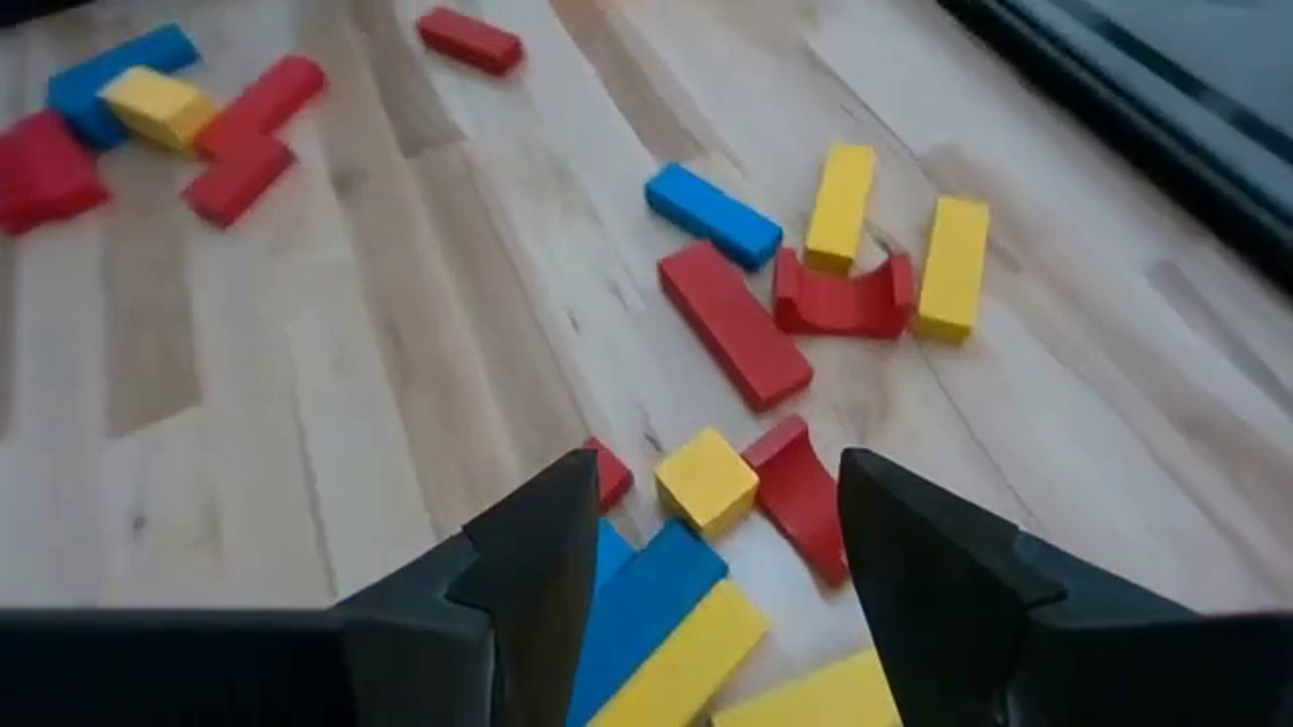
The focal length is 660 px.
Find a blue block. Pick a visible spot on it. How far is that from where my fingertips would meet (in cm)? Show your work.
Where the fingertips would meet: at (720, 477), depth ≈ 10.9 cm
Blue block: at (716, 219), depth ≈ 33.4 cm
Forward = object depth - fingertip depth = 33.4 - 10.9 = 22.5 cm
Right of the fingertips ≈ 2.0 cm
Down from the fingertips ≈ -9.3 cm
Straight-line distance = √(forward² + right² + down²) = √(22.5² + 2.0² + (-9.3)²) = 24.4 cm
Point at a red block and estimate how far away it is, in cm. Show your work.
Pixel: (760, 360)
Opposite edges: (705, 344), (759, 304)
Size in the image = √((759 - 705)² + (344 - 304)²) = 67 px
Actual size ≈ 3.1 cm
Depth = focal length · actual size / size in the image = 660 · 3.1 / 67 = 30.5 cm
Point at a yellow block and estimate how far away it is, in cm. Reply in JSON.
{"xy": [851, 162], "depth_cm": 34.7}
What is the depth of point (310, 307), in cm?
34.2
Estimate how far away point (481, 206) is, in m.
0.369
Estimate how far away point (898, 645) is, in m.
0.084
